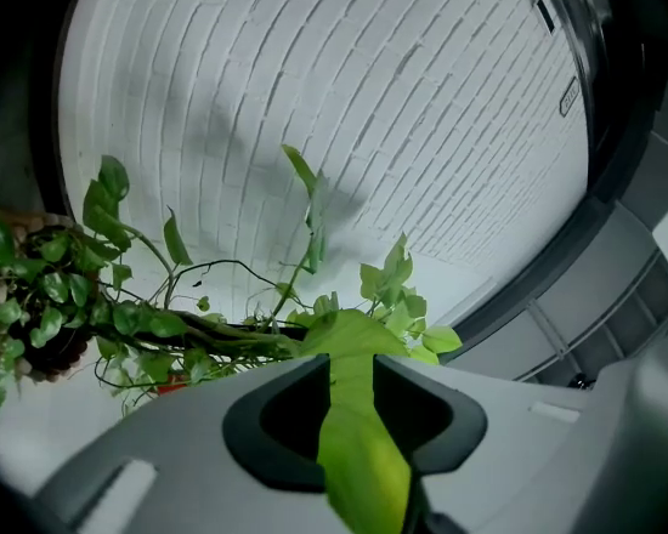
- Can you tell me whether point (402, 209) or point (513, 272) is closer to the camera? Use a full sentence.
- In the depth comparison of point (402, 209) and point (513, 272), the closer one is point (402, 209).
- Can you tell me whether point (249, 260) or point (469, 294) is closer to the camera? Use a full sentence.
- In the depth comparison of point (249, 260) and point (469, 294), the closer one is point (249, 260).
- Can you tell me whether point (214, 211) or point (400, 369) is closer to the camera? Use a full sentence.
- In the depth comparison of point (214, 211) and point (400, 369), the closer one is point (400, 369).
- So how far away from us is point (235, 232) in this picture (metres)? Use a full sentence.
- In camera coordinates, point (235, 232) has a depth of 0.566 m.
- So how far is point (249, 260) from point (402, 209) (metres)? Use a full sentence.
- The distance separating point (249, 260) and point (402, 209) is roughly 0.597 m.
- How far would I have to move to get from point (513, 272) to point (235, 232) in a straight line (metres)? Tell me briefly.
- Straight-line distance, point (513, 272) to point (235, 232): 2.323 m.
